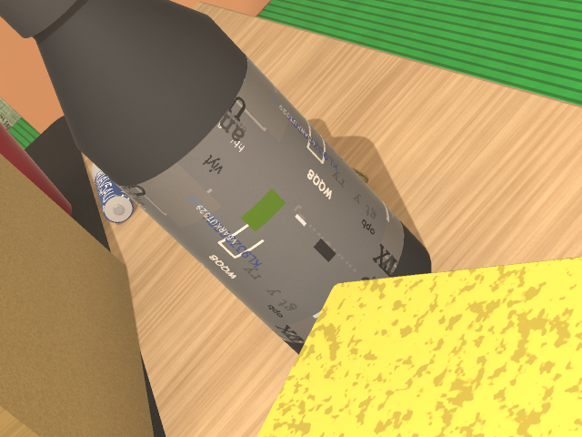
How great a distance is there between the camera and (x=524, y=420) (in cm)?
28.2

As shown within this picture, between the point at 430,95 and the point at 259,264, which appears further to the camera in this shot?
the point at 430,95

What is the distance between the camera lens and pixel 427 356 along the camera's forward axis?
0.319 metres

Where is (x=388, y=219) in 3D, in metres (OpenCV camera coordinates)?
(0.030, 0.000, 0.398)

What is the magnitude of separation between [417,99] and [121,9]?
16.8 cm

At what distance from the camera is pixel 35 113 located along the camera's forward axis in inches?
102.60

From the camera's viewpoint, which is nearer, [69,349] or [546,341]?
[546,341]

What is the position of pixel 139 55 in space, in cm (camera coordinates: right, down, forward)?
(-4.1, -4.4, 34.8)

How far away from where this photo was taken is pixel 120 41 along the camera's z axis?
34.7 centimetres

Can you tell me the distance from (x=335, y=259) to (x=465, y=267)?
44mm

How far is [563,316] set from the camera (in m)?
0.296

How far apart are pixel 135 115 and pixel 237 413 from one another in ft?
0.405

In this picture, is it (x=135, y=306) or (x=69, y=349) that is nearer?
(x=69, y=349)

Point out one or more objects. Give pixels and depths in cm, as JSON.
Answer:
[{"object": "battery", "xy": [112, 198], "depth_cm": 58.8}]

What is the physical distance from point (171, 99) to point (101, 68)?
0.068 ft

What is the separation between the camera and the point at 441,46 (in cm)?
210.2

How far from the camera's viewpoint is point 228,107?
357 mm

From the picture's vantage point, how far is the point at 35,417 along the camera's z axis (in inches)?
15.12
